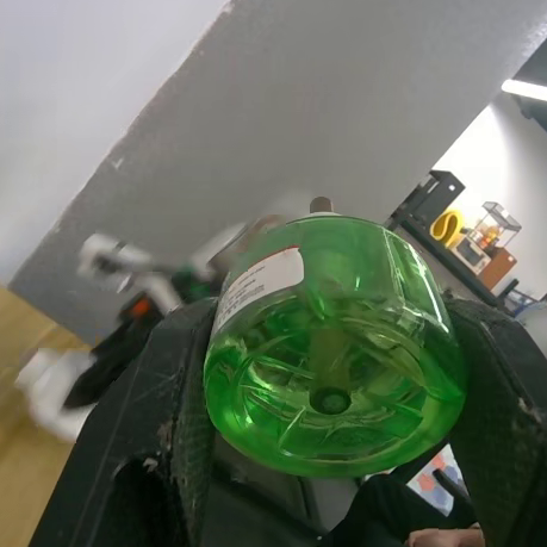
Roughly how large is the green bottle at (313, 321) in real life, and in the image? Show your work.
Actual span ≈ 4.8 cm
Edge pixels: (282, 226), (364, 473)
Span in the image = √((364 − 282)² + (473 − 226)²) = 260 px
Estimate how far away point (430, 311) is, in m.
0.074
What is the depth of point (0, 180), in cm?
42.9
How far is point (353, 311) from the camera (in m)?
0.071
